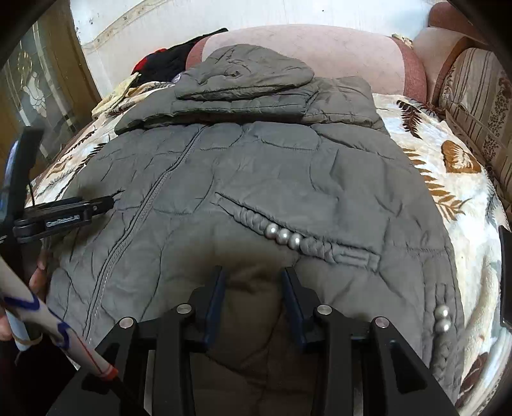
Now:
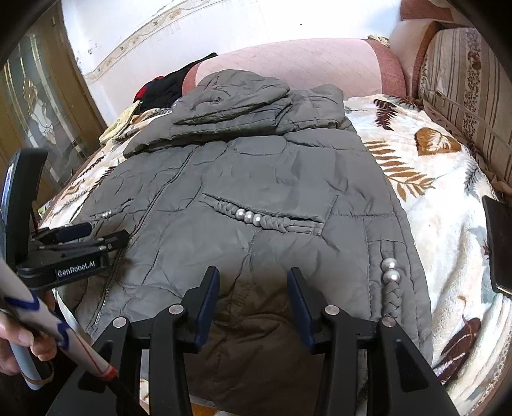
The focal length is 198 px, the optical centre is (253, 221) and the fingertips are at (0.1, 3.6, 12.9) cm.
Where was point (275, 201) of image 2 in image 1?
[319, 218]
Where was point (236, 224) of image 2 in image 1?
[266, 244]
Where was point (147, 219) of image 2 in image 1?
[139, 220]
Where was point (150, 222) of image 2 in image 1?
[144, 226]
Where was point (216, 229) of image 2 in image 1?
[240, 247]
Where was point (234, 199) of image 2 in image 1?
[263, 208]
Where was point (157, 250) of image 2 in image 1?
[158, 275]
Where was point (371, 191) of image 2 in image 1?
[427, 220]
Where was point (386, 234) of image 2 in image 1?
[441, 276]
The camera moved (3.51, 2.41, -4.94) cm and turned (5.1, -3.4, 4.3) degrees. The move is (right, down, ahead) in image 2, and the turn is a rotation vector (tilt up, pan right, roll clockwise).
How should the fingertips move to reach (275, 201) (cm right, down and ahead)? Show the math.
In image 1: (319, 218)
Lens distortion: small
Without the rotation = (319, 218) rotated by (-5.1, 3.4, -4.3) degrees = (333, 230)
Parallax in x = 333 − 275 = 58 px
Pixels from centre = 333 − 253 = 80 px
Depth = (focal length × move right − pixels from centre × move ahead) ÷ parallax = (198 × 3.51 − 80 × (-4.94)) ÷ 58 = (694.98 − (-395.2)) ÷ 58 = 1090.18 ÷ 58 = 18.8 cm
Right of the camera = (x − centre x) × depth ÷ focal length = (275 − 253) × 18.8 ÷ 198 = 2.1 cm
Down from the camera = (y − centre y) × depth ÷ focal length = (201 − 221) × 18.8 ÷ 198 = -1.9 cm
Offset = (right, down, depth) − fingertips = (2.1, -1.9, 18.8) − (0.1, 3.6, 12.9) = (2.0, -5.5, 5.9) cm
Would closing now pinch that exact spot? no
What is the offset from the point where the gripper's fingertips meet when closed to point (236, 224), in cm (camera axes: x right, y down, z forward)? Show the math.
In image 1: (266, 244)
Lens distortion: small
Without the rotation = (266, 244) rotated by (-5.1, 3.4, -4.3) degrees = (281, 261)
Parallax in x = 281 − 236 = 45 px
Pixels from centre = 281 − 253 = 28 px
Depth = (focal length × move right − pixels from centre × move ahead) ÷ parallax = (198 × 3.51 − 28 × (-4.94)) ÷ 45 = (694.98 − (-138.32)) ÷ 45 = 833.3 ÷ 45 = 18.5 cm
Right of the camera = (x − centre x) × depth ÷ focal length = (236 − 253) × 18.5 ÷ 198 = -1.6 cm
Down from the camera = (y − centre y) × depth ÷ focal length = (224 − 221) × 18.5 ÷ 198 = 0.3 cm
Offset = (right, down, depth) − fingertips = (-1.6, 0.3, 18.5) − (0.1, 3.6, 12.9) = (-1.7, -3.3, 5.6) cm
Would closing now pinch that exact spot? no
